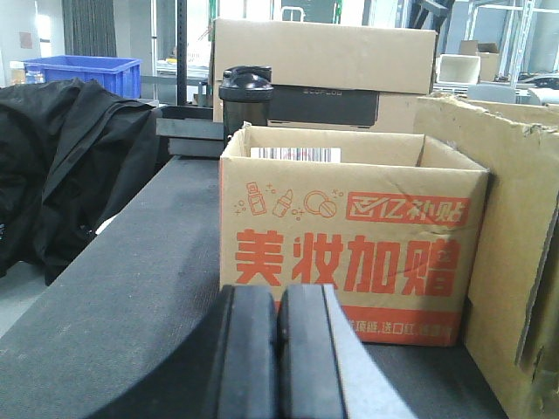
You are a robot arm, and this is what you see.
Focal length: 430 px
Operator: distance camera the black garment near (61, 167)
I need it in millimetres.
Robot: 1074 millimetres
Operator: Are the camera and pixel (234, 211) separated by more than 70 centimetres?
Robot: nope
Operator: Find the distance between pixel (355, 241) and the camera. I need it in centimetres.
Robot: 34.1 centimetres
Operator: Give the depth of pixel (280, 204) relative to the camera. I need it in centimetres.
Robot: 33.4 centimetres
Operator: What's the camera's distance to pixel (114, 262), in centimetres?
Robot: 47.3 centimetres
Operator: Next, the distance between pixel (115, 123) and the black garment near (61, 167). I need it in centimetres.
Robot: 16.9 centimetres
